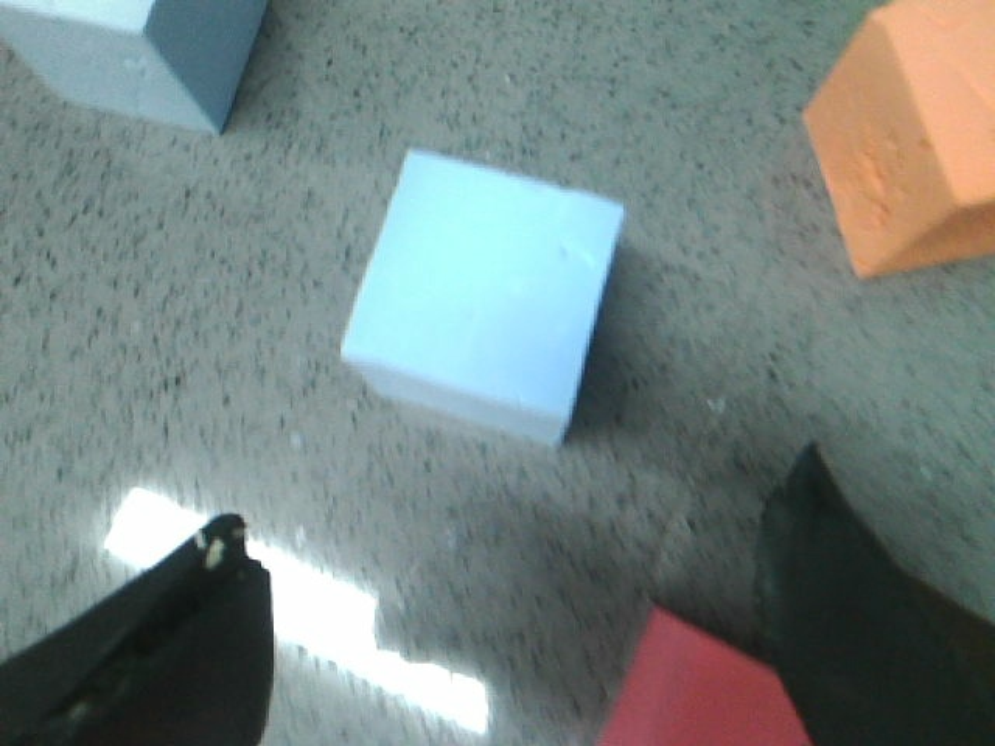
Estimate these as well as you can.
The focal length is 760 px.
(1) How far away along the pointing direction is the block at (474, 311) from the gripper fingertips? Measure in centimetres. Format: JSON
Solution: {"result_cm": 9.2}
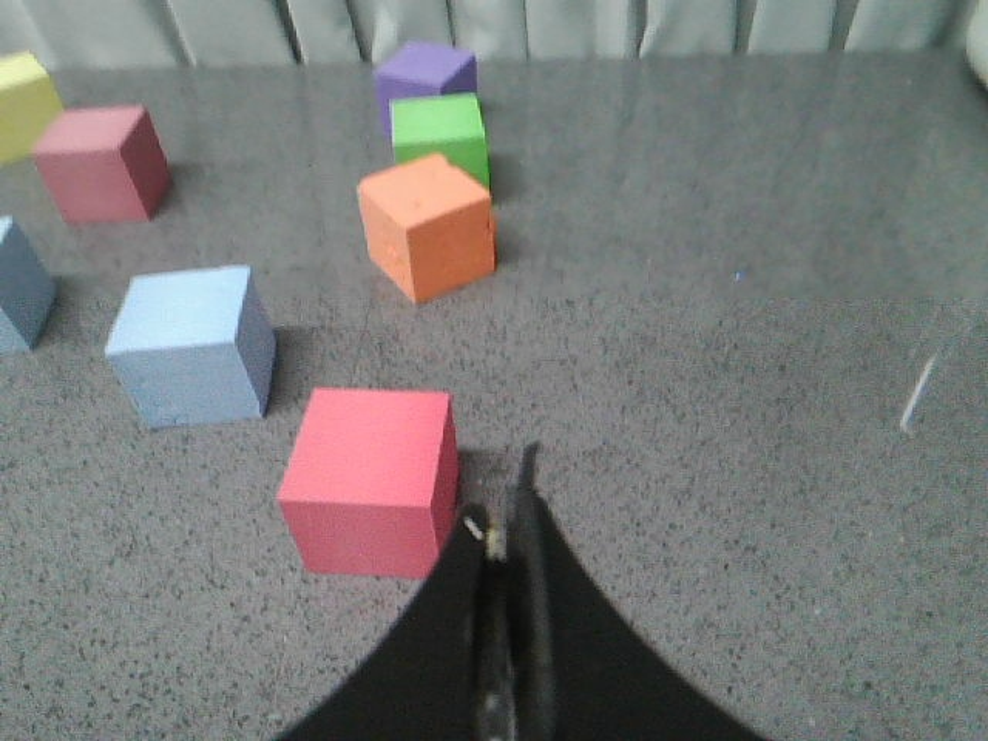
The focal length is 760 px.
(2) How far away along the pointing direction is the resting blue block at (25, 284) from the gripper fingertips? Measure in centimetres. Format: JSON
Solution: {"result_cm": 34.0}
